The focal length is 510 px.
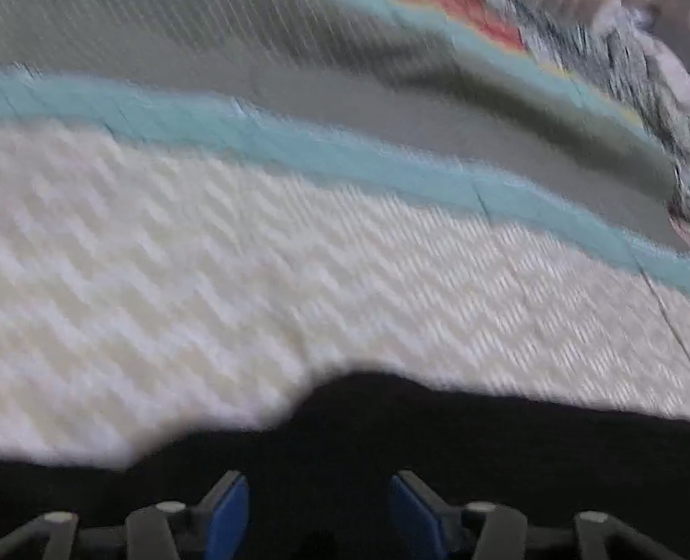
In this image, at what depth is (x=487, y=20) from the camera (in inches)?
30.28

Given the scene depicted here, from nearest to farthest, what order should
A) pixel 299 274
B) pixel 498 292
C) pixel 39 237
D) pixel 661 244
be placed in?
pixel 39 237
pixel 299 274
pixel 498 292
pixel 661 244

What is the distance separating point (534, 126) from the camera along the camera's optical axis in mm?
647

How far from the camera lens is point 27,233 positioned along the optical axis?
25.6cm

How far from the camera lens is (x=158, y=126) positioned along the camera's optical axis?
1.253 ft

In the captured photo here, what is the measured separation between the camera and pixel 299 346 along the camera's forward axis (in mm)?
277

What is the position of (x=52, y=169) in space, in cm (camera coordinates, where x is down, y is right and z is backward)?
(-8.3, -19.6, -30.3)

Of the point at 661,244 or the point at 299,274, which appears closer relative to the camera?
the point at 299,274

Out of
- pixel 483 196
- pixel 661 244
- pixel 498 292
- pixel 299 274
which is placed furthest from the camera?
pixel 661 244

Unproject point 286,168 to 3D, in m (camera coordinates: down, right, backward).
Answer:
(-0.089, -0.045, -0.401)

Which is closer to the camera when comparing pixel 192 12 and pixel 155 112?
pixel 155 112

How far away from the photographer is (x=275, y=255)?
0.322m

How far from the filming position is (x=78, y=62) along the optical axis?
0.414m

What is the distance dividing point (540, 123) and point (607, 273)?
0.260 metres

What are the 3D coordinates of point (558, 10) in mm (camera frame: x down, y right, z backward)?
(-816, 620, -1263)

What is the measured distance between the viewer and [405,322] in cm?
32.4

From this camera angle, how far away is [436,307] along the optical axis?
347 mm

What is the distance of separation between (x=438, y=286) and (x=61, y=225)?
256mm

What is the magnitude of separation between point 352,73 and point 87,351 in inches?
18.51

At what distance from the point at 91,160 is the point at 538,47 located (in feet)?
2.482

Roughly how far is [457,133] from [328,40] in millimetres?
185

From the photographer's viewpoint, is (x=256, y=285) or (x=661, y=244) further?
(x=661, y=244)

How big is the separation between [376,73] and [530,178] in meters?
0.218
